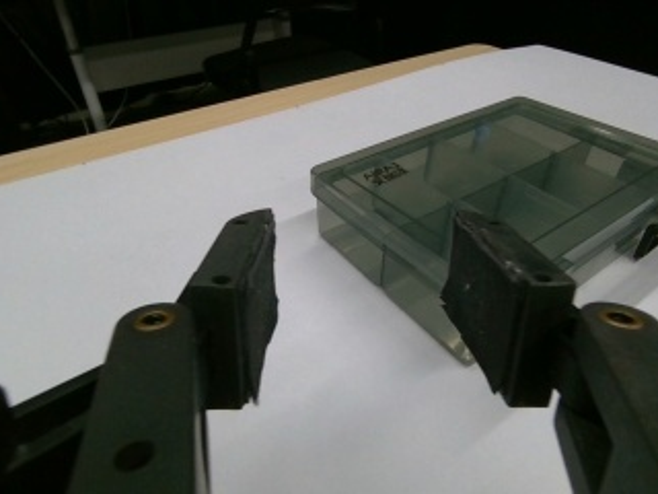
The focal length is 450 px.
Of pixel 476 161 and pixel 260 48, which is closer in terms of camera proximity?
pixel 476 161

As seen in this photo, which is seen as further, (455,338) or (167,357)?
(455,338)

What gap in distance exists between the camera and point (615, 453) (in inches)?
2.22

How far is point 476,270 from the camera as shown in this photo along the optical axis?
3.71 inches

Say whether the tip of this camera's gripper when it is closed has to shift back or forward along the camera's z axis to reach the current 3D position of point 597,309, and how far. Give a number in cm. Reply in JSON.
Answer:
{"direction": "back", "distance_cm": 3.8}

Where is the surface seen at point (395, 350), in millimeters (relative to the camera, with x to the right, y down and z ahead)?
(33, 50, 217)

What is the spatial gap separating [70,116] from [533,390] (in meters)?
2.011

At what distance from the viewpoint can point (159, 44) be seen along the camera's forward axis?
1537mm

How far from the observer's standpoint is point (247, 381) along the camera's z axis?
0.082 m

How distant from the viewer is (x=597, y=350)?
0.065 m

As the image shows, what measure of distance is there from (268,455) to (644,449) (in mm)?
153

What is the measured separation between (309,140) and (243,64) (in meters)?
0.733

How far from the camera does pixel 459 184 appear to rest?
11.66 inches

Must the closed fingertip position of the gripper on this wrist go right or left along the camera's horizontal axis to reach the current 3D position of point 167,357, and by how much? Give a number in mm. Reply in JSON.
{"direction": "left", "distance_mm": 35}

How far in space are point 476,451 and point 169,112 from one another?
1.956 metres

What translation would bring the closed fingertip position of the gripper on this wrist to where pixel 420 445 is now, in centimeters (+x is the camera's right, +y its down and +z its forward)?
(2.6, 7.9, 6.9)

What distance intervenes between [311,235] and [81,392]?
221 mm

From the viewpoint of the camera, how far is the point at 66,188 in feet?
1.076

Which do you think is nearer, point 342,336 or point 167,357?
point 167,357

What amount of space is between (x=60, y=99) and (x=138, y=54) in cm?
44.3

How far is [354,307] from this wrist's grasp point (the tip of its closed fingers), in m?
0.131

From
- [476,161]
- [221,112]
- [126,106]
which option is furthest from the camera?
[126,106]

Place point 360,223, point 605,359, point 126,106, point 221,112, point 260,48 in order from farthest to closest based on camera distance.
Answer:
point 126,106 → point 260,48 → point 221,112 → point 360,223 → point 605,359

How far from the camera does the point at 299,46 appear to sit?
131.2 cm

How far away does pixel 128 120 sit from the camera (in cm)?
180.6

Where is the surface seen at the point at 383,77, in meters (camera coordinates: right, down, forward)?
(0.069, -0.215, 0.565)

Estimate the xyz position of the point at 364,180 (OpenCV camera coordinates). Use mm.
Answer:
(22, -40, 269)
